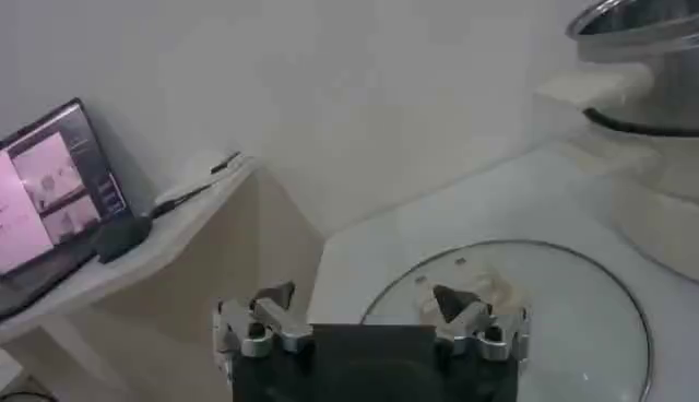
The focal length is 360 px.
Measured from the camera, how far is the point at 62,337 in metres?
0.848

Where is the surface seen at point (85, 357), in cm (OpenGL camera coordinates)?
(-64.5, -38.5, -88.1)

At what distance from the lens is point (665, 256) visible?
31.2 centimetres

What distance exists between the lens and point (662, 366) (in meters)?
0.264

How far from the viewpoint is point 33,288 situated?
49.5 cm

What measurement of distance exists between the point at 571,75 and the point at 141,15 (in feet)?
2.139

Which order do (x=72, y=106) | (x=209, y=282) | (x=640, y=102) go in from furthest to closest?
(x=209, y=282) > (x=72, y=106) > (x=640, y=102)

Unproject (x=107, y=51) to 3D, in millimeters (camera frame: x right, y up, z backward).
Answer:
(-423, 264, -631)

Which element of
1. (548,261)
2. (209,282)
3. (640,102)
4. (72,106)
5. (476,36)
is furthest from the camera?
(209,282)

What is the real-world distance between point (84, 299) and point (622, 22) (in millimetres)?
641

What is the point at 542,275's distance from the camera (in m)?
0.386

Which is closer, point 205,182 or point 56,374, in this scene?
point 205,182

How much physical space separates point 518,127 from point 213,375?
0.895 metres

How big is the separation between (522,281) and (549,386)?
12.4cm

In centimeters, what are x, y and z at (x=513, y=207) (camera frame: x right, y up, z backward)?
(24.1, -0.8, -51.9)

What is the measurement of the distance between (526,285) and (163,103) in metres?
0.656

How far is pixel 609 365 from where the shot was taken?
0.280 meters

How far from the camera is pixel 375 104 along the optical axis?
633 millimetres

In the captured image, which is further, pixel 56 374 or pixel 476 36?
pixel 56 374

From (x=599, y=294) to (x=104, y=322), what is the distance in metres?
0.997

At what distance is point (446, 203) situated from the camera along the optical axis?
2.040 ft

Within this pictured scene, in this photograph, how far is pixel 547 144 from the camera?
0.623 metres

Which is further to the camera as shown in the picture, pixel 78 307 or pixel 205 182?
pixel 205 182
